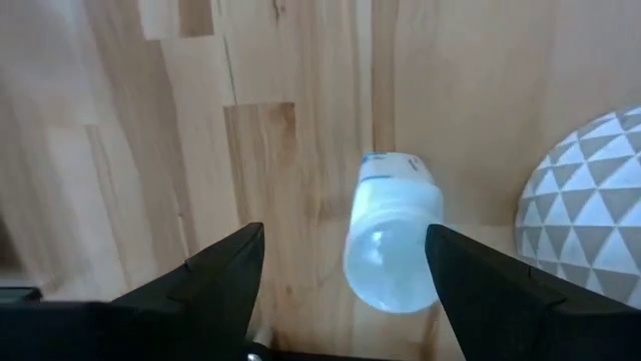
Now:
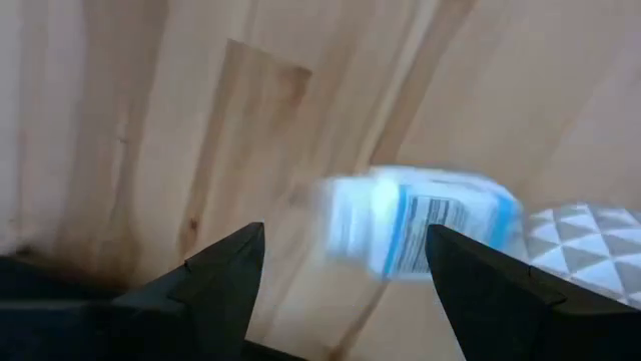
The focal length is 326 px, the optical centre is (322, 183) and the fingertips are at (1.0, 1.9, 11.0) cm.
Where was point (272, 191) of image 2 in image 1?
[304, 214]
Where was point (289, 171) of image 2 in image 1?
[311, 192]
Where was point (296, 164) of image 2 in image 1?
[314, 184]
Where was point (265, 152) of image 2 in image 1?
[285, 183]
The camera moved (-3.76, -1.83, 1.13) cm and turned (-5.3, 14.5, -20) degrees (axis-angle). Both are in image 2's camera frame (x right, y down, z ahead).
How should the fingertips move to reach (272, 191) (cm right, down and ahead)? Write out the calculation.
In image 1: (304, 214)
Lens distortion: small
Without the rotation = (304, 214) rotated by (5.3, -14.5, 20) degrees = (215, 162)
Shift in x = 215 - 272 = -57 px
Pixels from centre = 215 - 322 = -107 px
Depth = (focal length * move right - pixels from centre * move ahead) / shift = (326 * (-3.76) - (-107) * 1.13) / (-57) = (-1225.76 - (-120.91)) / (-57) = -1104.85 / (-57) = 19.4 cm
Right of the camera = (x - centre x) * depth / focal length = (272 - 322) * 19.4 / 326 = -3.0 cm
Down from the camera = (y - centre y) * depth / focal length = (191 - 183) * 19.4 / 326 = 0.5 cm
From the fingertips = (right, down, depth) - fingertips = (-3.0, 0.5, 19.4) - (1.0, 1.9, 11.0) = (-4.0, -1.4, 8.4) cm
Is that point where the fingertips would close? no
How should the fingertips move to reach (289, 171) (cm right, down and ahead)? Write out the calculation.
In image 1: (311, 192)
Lens distortion: small
Without the rotation = (311, 192) rotated by (5.3, -14.5, 20) degrees = (230, 143)
Shift in x = 230 - 289 = -59 px
Pixels from centre = 230 - 322 = -92 px
Depth = (focal length * move right - pixels from centre * move ahead) / shift = (326 * (-3.76) - (-92) * 1.13) / (-59) = (-1225.76 - (-103.96)) / (-59) = -1121.8 / (-59) = 19.0 cm
Right of the camera = (x - centre x) * depth / focal length = (289 - 322) * 19.0 / 326 = -1.9 cm
Down from the camera = (y - centre y) * depth / focal length = (171 - 183) * 19.0 / 326 = -0.7 cm
From the fingertips = (right, down, depth) - fingertips = (-1.9, -0.7, 19.0) - (1.0, 1.9, 11.0) = (-2.9, -2.6, 8.0) cm
Is that point where the fingertips would close? no
